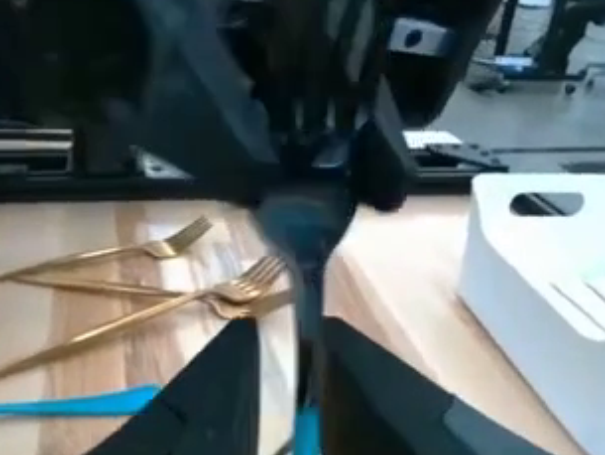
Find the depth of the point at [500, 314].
40.7 cm.

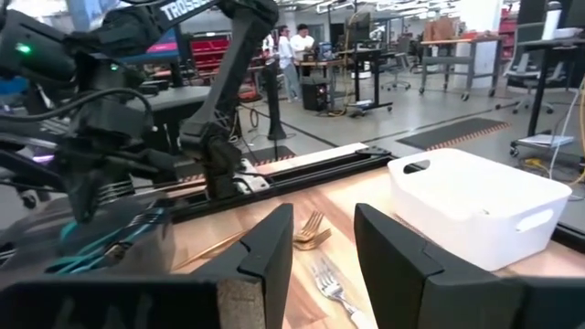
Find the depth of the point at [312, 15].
462.4 cm.

